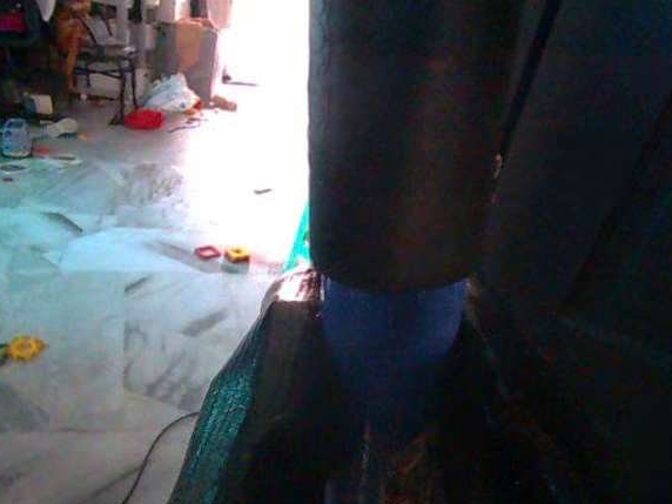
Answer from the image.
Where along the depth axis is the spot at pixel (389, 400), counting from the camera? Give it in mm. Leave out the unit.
67
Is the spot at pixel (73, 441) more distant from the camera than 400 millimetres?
Yes.
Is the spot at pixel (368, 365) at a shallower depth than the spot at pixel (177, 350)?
Yes.
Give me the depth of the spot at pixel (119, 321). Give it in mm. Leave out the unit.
1189
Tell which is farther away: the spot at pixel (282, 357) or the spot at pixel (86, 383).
spot at pixel (86, 383)
